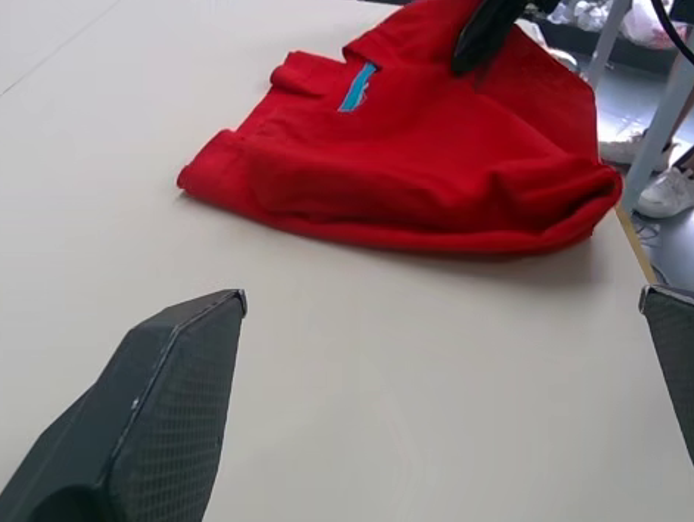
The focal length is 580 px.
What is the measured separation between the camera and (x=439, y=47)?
16.94 inches

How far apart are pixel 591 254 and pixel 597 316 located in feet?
0.146

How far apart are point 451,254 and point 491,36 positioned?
204mm

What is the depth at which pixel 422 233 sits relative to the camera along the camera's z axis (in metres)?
0.294

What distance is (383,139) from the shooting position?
37.8 centimetres

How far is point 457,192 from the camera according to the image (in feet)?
0.993

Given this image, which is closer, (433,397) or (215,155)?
(433,397)

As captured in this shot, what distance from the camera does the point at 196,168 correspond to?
1.034ft

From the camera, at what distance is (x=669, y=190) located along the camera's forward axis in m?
1.454

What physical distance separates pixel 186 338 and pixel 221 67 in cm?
40.8

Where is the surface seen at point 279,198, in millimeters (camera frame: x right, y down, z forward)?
(-35, -32, 306)

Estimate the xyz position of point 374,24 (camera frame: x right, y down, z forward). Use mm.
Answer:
(26, -224, 551)

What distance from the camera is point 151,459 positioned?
64 mm

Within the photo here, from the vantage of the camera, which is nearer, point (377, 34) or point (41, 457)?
point (41, 457)

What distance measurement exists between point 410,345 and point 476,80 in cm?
25.1

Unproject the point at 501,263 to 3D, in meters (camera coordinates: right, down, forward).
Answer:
(0.076, 0.001, 0.287)

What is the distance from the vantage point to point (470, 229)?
30.2cm

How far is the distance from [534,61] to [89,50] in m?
0.343

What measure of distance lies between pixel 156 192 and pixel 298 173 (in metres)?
0.076

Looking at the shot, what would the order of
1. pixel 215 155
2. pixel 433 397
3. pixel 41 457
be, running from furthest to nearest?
1. pixel 215 155
2. pixel 433 397
3. pixel 41 457

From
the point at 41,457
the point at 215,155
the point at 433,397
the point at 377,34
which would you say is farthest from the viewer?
the point at 377,34

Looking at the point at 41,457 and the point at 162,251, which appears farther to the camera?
the point at 162,251

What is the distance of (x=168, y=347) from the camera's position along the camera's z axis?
0.073m
